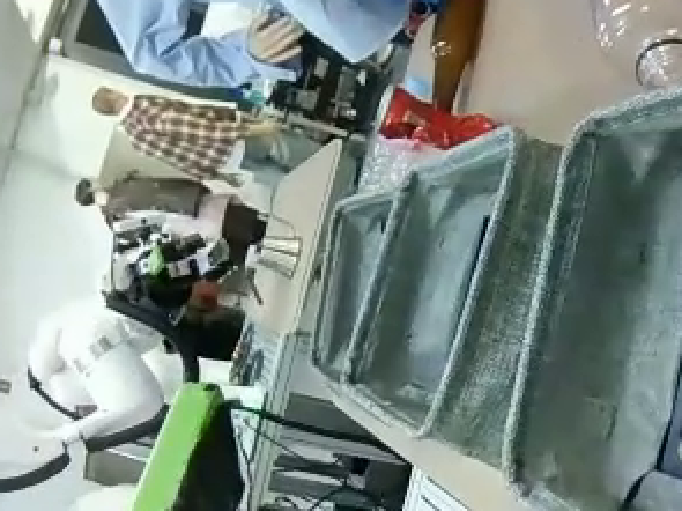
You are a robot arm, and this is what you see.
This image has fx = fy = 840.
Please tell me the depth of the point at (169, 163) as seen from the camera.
5.424 meters
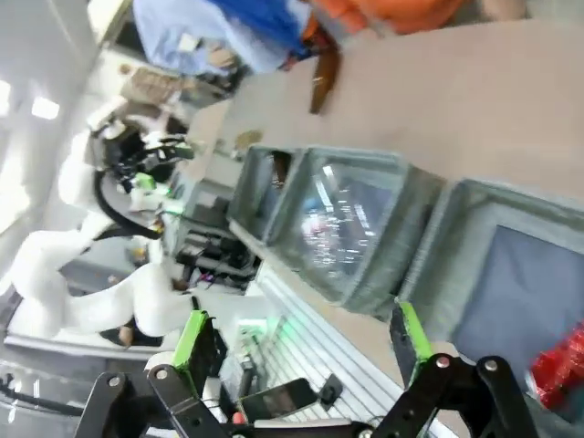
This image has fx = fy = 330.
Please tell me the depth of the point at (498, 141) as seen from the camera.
0.382 meters
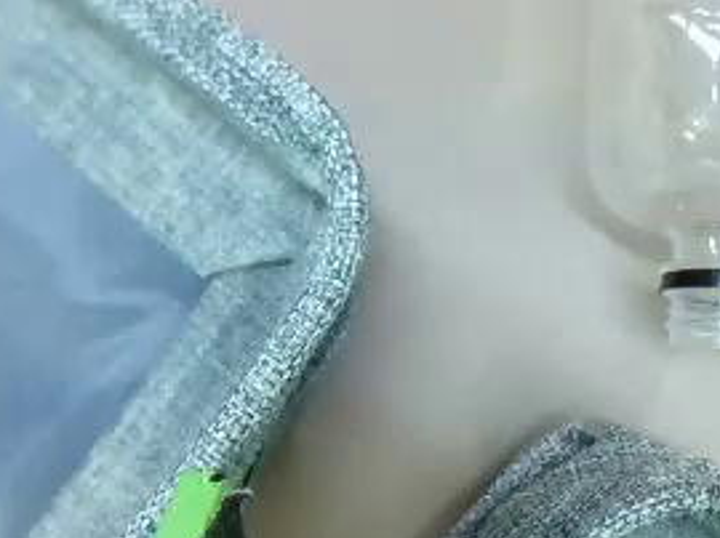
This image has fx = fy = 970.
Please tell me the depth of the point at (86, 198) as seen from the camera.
0.257 meters
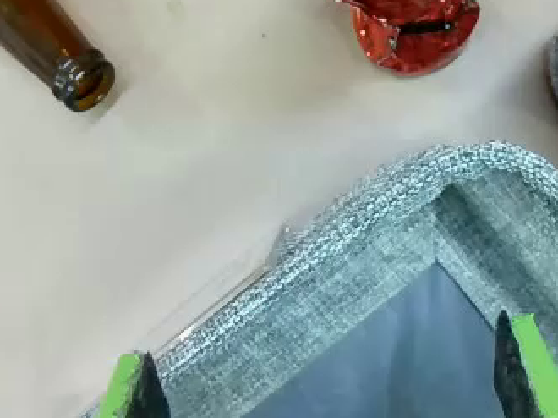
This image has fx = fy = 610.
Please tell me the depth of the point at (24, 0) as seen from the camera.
0.247 meters
